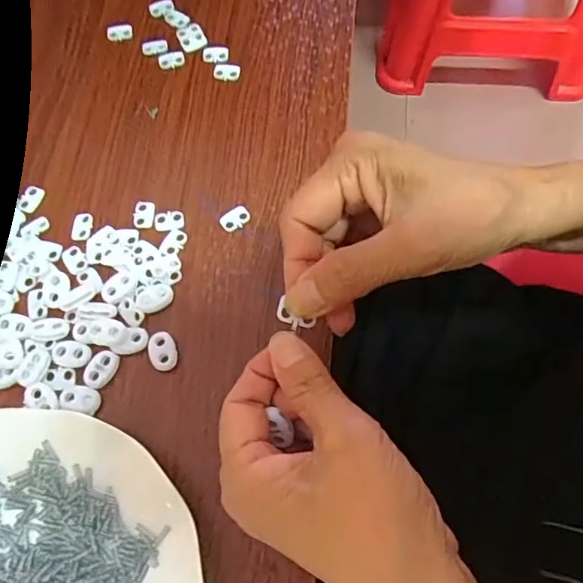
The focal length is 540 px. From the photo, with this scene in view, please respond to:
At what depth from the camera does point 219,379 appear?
1.021ft

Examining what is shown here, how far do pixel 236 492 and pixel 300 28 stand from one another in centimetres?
34.0

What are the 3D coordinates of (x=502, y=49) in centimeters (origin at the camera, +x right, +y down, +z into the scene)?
(36.3, -41.5, 93.2)

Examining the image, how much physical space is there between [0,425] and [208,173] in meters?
0.195

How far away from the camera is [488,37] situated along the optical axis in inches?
35.90

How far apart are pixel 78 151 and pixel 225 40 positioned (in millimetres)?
135

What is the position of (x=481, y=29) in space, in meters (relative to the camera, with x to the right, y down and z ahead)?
(0.317, -0.436, 0.903)

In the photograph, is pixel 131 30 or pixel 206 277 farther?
pixel 131 30

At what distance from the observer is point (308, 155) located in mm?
365

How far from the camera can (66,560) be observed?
0.873ft

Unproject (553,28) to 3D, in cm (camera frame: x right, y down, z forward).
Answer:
(43.5, -43.6, 90.1)

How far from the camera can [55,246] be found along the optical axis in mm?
342

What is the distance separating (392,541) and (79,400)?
19.3 cm

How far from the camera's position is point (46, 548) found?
0.269m

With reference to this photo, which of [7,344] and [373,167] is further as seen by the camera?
[7,344]

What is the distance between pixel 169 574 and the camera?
25.7 centimetres

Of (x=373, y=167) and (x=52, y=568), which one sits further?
(x=52, y=568)

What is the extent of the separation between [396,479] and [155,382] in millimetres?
165

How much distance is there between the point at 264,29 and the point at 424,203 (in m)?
0.255

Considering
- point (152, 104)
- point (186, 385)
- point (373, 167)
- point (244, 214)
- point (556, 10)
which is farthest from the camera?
point (556, 10)

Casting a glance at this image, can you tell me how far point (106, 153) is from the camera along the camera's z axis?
1.213 ft

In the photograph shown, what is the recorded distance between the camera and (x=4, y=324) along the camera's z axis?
322 millimetres

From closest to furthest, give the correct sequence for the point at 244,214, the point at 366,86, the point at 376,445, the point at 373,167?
the point at 376,445 → the point at 373,167 → the point at 244,214 → the point at 366,86
